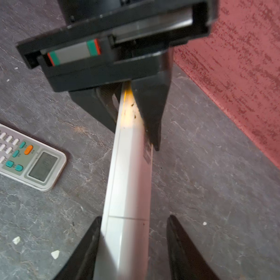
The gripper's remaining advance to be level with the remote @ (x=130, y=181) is 1 cm.
